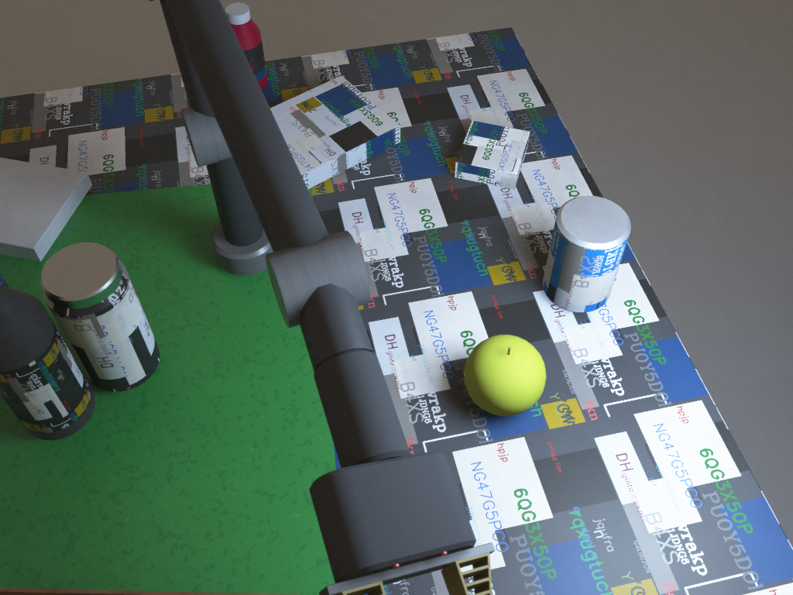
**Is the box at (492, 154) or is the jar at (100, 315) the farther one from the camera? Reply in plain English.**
The box is further.

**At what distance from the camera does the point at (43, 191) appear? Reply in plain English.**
96.1 cm or so.

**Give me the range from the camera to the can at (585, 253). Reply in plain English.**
The camera is 79.9 cm from the can at (585, 253).

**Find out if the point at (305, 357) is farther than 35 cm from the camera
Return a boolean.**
true

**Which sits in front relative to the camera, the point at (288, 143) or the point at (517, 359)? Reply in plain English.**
Should be the point at (517, 359).

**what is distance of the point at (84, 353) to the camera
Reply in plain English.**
That's 75.9 cm.

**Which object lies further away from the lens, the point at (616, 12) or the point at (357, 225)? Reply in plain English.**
The point at (616, 12) is further.

